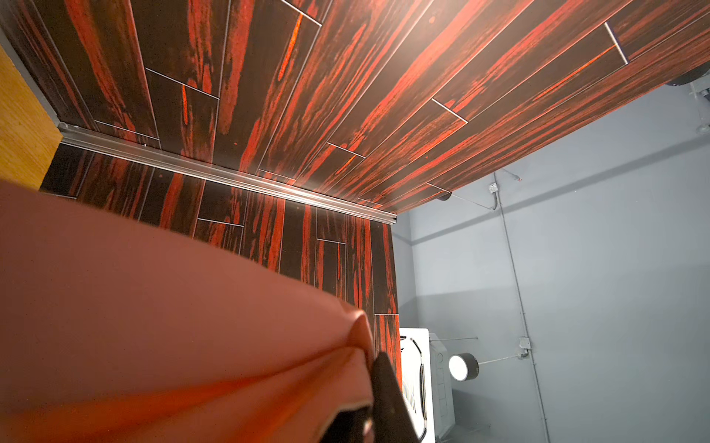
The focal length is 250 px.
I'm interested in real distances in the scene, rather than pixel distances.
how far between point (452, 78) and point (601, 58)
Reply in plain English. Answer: Somewhere around 0.8 ft.
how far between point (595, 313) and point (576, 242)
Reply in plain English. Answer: Somewhere around 1.8 ft.
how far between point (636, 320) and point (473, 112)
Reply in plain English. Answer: Somewhere around 7.8 ft.
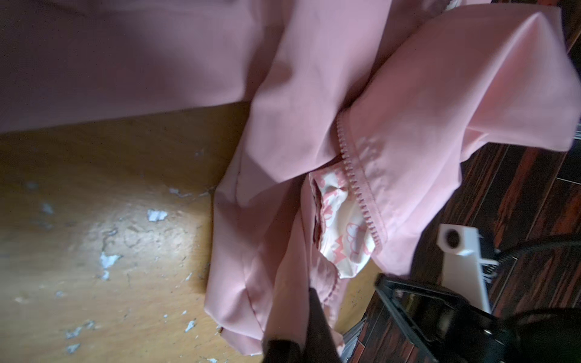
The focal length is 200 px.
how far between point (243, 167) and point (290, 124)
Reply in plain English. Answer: Somewhere around 0.1 ft.
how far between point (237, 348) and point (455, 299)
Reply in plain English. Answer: Somewhere around 0.7 ft.
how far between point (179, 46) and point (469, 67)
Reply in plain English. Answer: Somewhere around 0.4 ft.
